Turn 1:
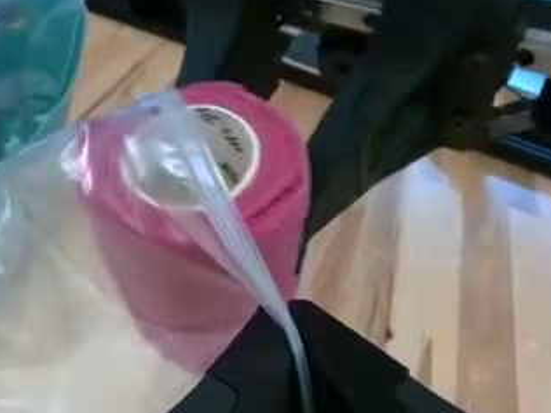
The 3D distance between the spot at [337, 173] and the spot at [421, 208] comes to 40.6 centimeters.
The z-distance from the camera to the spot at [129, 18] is 63.8 centimeters.
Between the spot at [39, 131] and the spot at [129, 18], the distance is 32.2 centimeters.
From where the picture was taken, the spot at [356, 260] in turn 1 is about 45.3 centimeters away.
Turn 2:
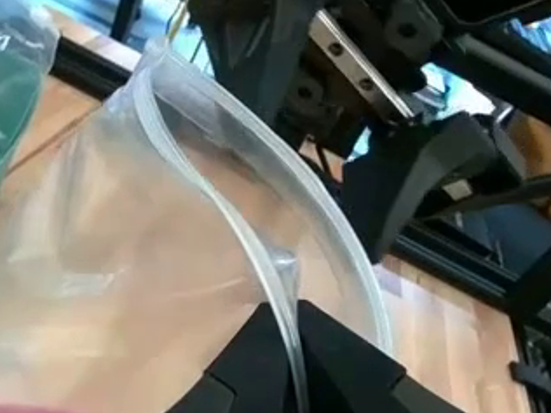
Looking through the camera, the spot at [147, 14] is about 297.4 centimeters away.
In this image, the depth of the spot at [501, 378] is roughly 62.7 centimeters.
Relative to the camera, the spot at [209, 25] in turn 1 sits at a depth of 16.1 centimeters.
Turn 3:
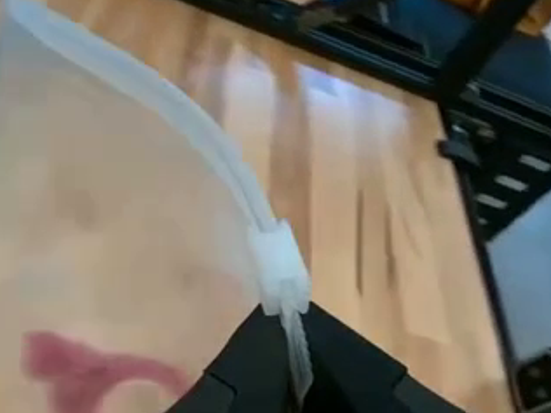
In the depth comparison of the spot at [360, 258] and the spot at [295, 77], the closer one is the spot at [360, 258].
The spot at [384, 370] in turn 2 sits 7.5 centimeters from the camera.
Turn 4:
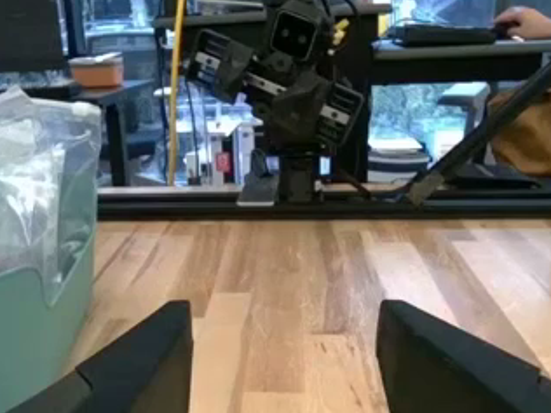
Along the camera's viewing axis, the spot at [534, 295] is 55.0 centimeters out.
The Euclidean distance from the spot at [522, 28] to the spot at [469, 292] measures 88.6 centimeters.
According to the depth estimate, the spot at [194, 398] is 39.1 centimeters from the camera.
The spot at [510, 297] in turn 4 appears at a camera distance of 54.6 centimeters.
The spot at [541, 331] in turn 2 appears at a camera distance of 74.3 centimeters.
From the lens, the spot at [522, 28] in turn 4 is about 124.7 centimeters away.
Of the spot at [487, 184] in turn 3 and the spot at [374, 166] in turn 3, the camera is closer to the spot at [374, 166] in turn 3.
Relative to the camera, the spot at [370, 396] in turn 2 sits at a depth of 6.8 centimeters.
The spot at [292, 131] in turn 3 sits 60.8 centimeters from the camera.
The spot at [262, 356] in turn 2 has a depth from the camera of 7.9 centimeters.
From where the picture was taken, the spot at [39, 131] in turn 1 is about 36.1 centimeters away.
